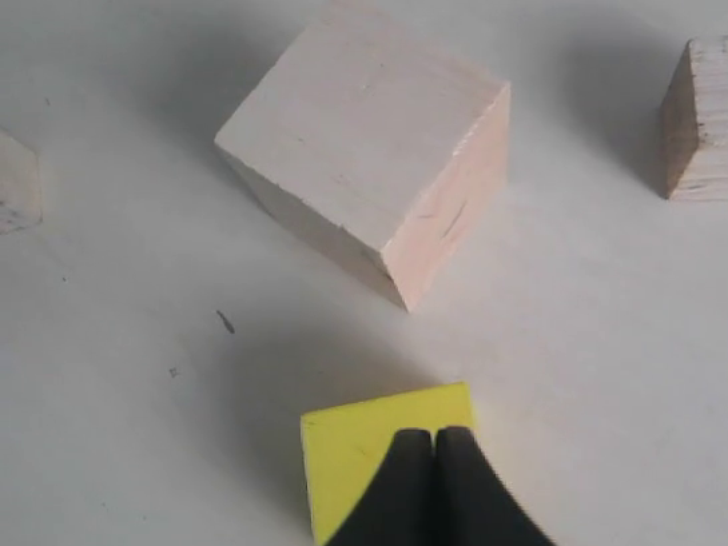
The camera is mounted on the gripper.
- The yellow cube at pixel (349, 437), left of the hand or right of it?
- left
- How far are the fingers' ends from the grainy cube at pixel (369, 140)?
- approximately 5.8 in
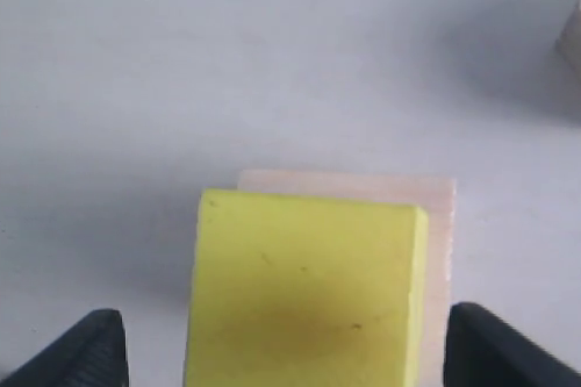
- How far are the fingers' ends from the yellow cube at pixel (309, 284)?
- approximately 1.2 in
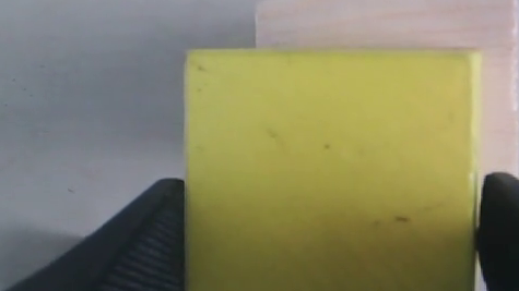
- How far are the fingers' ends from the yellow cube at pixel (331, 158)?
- approximately 0.9 in
